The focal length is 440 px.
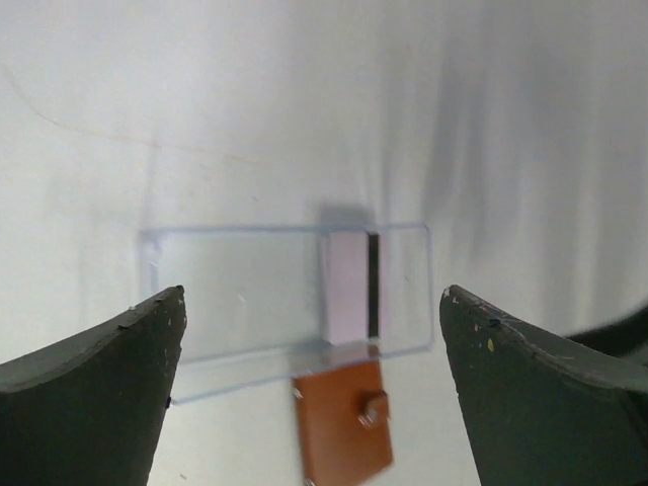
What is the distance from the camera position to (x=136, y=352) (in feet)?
0.351

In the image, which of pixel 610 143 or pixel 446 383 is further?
pixel 610 143

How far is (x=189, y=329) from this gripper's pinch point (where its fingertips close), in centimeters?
17.6

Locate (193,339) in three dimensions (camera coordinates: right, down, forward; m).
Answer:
(-0.090, 0.067, 0.298)

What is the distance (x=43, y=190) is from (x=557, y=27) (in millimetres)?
576

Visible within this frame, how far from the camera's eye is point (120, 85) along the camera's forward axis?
27.7cm

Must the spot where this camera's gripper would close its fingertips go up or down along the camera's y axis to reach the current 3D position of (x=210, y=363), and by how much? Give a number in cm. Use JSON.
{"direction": "down", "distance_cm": 6.6}

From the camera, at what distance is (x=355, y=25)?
374 millimetres

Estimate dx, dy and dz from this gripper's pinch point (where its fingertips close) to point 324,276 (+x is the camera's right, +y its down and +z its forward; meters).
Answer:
(0.005, 0.008, 0.204)

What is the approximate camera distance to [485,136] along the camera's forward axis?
0.459m

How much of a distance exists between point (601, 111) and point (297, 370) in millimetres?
534

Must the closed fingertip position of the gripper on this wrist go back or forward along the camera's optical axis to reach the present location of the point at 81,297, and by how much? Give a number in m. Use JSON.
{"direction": "forward", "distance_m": 0.114}

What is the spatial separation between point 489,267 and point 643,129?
397mm

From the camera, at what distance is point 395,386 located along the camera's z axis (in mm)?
389

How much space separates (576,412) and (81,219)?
10.79 inches

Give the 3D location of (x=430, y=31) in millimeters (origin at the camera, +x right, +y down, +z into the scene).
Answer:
(103, -204, 420)

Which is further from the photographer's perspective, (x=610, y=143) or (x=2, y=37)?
(x=610, y=143)

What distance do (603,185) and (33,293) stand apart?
2.108 ft

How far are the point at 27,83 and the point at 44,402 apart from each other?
25.0cm

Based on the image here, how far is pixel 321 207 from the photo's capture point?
1.159 feet

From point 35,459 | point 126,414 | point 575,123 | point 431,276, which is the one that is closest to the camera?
point 35,459

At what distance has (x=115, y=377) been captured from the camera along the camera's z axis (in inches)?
3.81

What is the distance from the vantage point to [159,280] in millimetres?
287

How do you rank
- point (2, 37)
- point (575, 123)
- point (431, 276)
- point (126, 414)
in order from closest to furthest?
point (126, 414) → point (2, 37) → point (431, 276) → point (575, 123)

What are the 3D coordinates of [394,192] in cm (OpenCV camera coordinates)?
(6.3, -4.5, 39.3)

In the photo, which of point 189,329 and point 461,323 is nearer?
point 461,323

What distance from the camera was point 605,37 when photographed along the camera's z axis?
0.589 m
